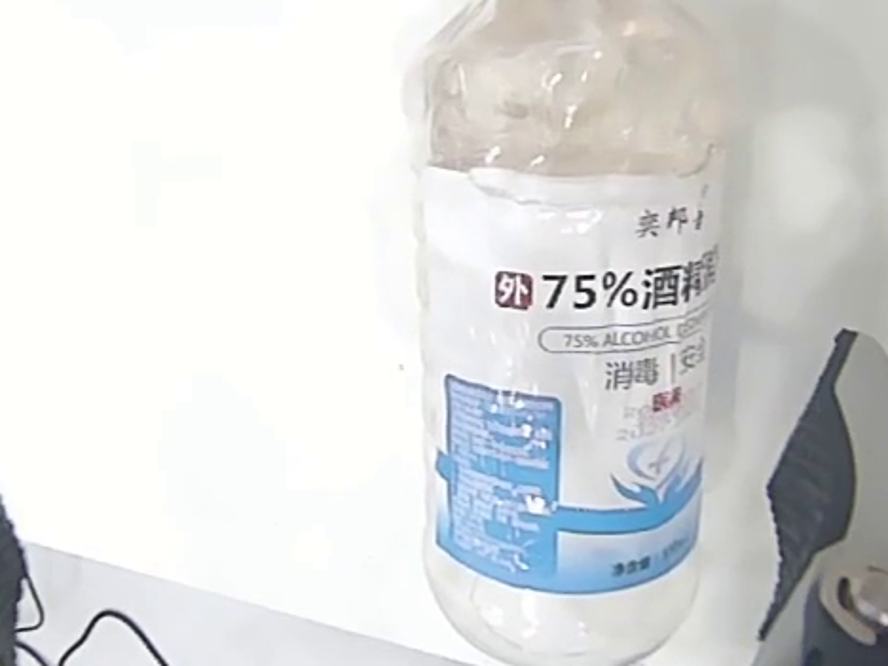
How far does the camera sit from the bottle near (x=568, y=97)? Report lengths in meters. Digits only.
0.154
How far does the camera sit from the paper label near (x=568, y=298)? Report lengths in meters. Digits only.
0.163
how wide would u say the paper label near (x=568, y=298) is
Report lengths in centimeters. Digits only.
5.5
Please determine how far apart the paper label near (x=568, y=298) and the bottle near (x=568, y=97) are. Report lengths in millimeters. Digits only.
35
